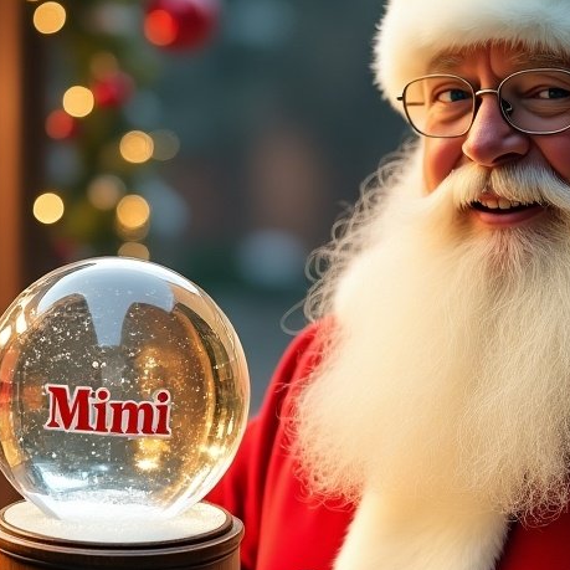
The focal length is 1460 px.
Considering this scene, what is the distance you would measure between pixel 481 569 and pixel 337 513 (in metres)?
0.23

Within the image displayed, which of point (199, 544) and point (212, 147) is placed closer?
point (199, 544)

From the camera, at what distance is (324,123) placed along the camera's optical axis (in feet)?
24.8

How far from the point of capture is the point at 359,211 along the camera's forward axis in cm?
198

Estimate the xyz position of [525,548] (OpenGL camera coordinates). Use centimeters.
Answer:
(24, -26, -142)

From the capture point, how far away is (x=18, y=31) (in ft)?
13.0

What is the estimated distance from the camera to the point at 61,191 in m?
4.11

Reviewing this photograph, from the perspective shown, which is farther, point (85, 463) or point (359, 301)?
point (359, 301)

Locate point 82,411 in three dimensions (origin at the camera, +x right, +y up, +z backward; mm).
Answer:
(-176, -110, -1279)

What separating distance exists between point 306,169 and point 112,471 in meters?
6.41

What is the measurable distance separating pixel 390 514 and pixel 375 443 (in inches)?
3.5

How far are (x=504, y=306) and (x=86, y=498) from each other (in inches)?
20.4

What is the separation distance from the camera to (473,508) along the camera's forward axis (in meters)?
1.47

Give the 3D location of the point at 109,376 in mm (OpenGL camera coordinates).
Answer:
(-152, -80, -1279)

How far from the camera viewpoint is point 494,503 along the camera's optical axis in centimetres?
146

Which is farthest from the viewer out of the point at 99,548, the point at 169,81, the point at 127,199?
the point at 169,81

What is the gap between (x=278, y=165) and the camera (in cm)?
764

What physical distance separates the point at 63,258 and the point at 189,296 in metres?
2.83

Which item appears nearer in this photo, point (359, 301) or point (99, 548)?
point (99, 548)

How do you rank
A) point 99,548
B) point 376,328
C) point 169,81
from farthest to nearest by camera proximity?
point 169,81
point 376,328
point 99,548

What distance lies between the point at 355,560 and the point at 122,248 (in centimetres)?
278

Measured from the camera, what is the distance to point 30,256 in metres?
3.99

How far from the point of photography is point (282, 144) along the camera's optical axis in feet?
25.0
